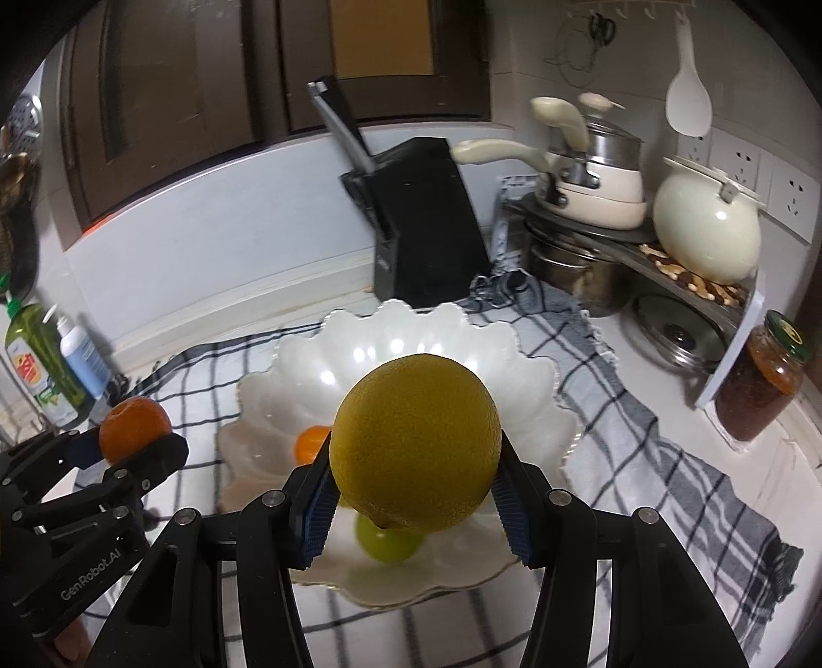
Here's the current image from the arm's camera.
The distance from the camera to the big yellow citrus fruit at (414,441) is 3.1 in.
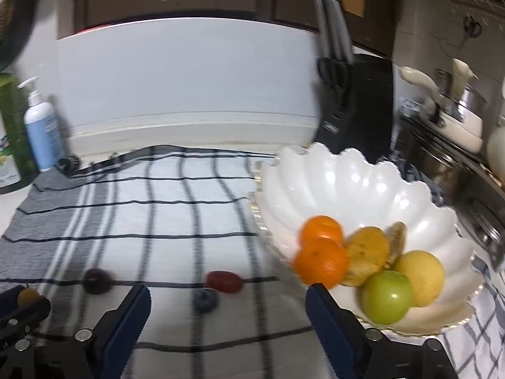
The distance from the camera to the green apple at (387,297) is 6.0 in.
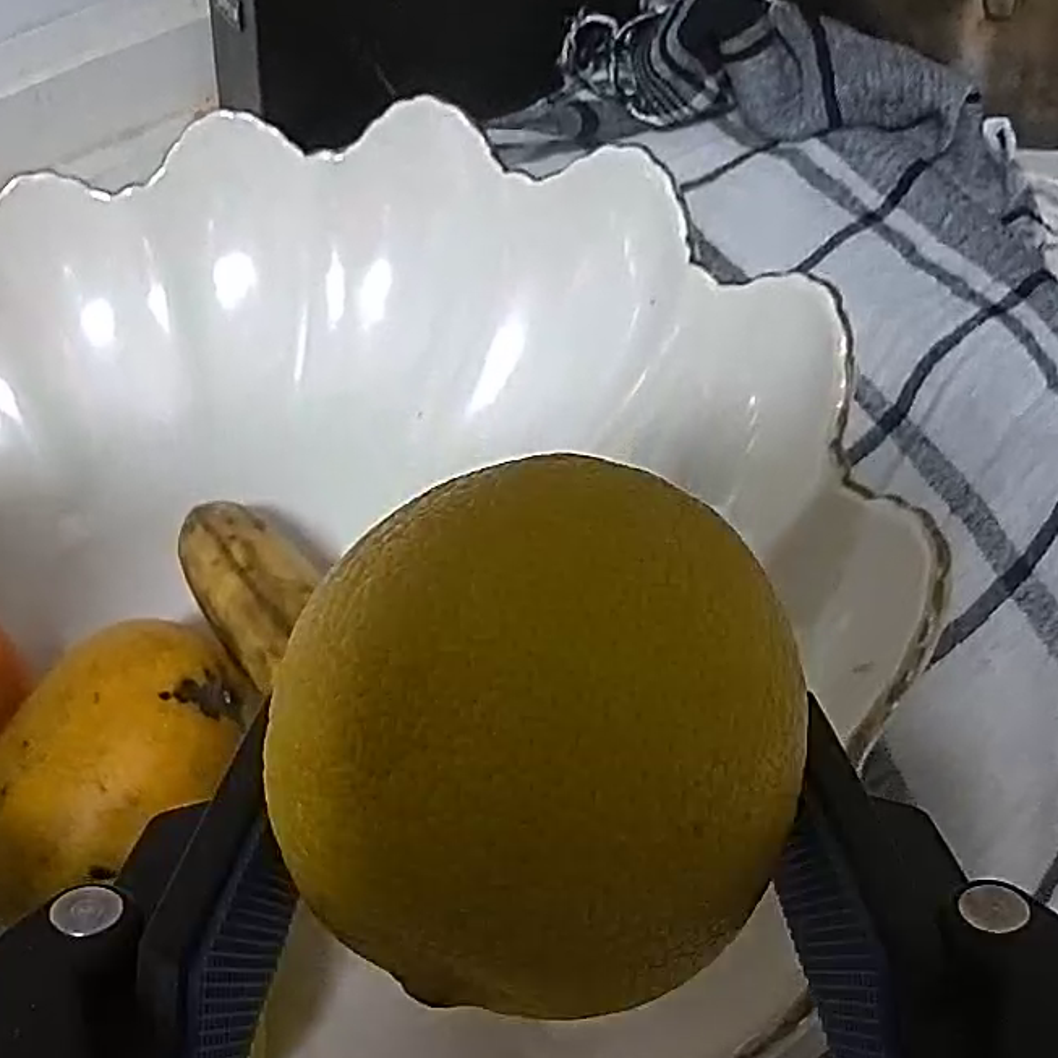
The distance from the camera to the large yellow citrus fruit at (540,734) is 3.2 in.
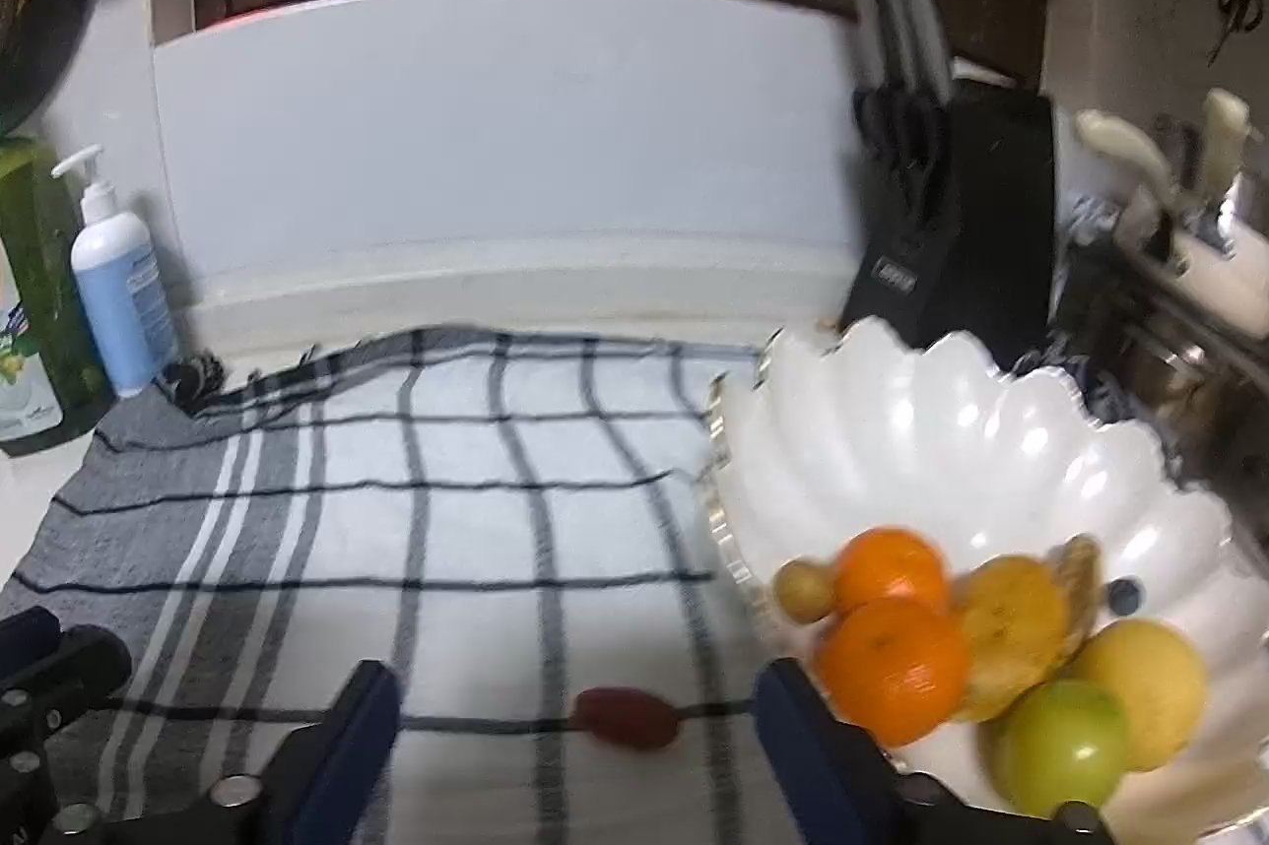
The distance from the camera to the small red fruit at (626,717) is 7.1 in.
